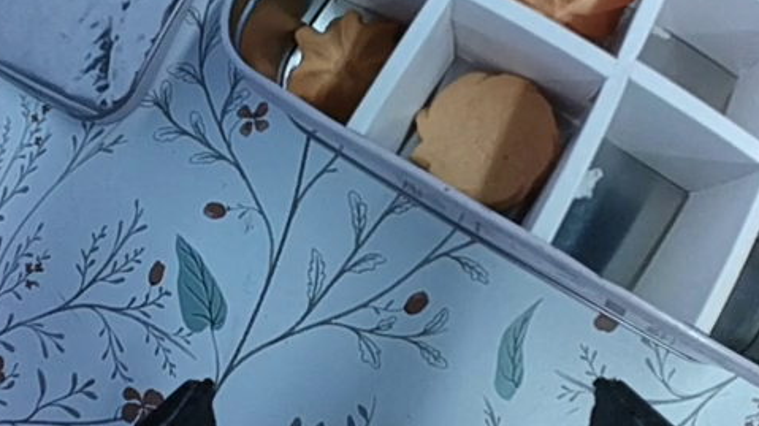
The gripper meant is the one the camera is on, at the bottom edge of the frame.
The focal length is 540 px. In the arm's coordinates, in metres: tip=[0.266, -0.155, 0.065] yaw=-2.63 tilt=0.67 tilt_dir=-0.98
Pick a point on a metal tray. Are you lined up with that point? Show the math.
Metal tray: pixel (718, 206)
Where the gripper would land if lowered vertically: (418, 355)
Error right in the image ≈ 0.081 m
Error up in the image ≈ 0.040 m
Image right, in the arm's axes = (cos(yaw), sin(yaw)) = (cos(-2.63), sin(-2.63)) = (-0.872, -0.490)
Image up, in the arm's axes = (-sin(yaw), cos(yaw)) = (0.490, -0.872)
Move = error right × image right + error up × image up = 0.081 × (-0.872, -0.490) + 0.040 × (0.490, -0.872) = (-0.051, -0.075) m
New position = tip + move = (0.266, -0.155) + (-0.051, -0.075) = (0.215, -0.230) m
Distance to move = √((-0.051)² + (-0.075)²) = 0.091 m
Lined up (within 0.02 m)? 0.091 ≥ 0.02, so no
